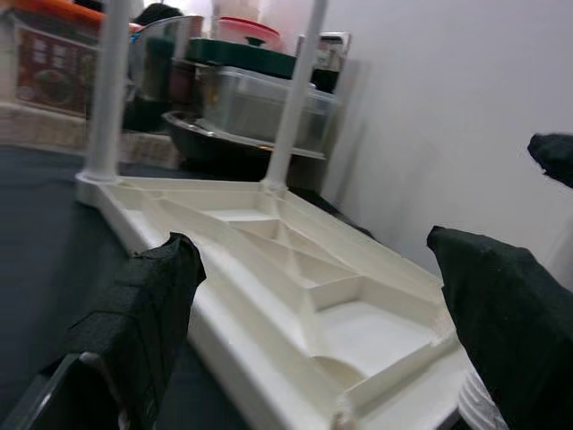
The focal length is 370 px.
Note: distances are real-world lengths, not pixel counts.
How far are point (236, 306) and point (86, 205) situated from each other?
0.284 m

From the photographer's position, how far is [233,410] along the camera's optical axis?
0.767ft

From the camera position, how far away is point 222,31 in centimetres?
111.1

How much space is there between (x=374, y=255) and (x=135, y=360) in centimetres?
46.6

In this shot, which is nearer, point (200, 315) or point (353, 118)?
point (200, 315)

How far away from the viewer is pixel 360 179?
74.5cm

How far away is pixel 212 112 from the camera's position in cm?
82.5

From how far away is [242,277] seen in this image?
0.373 metres

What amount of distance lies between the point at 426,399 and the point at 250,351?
13.8 centimetres

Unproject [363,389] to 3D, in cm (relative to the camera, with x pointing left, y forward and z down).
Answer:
(-4.8, 24.5, 12.0)

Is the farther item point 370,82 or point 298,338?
point 370,82

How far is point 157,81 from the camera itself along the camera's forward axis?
3.378 feet

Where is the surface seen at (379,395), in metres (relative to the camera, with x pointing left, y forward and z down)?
(-0.062, 0.258, 0.131)

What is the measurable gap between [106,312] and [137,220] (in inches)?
14.69

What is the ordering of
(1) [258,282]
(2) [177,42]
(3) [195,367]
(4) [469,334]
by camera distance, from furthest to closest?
(2) [177,42] → (1) [258,282] → (3) [195,367] → (4) [469,334]

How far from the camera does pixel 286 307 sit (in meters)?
0.338

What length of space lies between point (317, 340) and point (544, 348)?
24.6cm

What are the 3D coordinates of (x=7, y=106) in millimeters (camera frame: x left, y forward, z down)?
(707, 888, -263)

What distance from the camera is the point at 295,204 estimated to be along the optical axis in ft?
2.073

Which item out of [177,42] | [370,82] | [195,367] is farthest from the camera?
[177,42]

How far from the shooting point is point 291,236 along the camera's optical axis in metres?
0.505

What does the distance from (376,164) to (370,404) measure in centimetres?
52.6
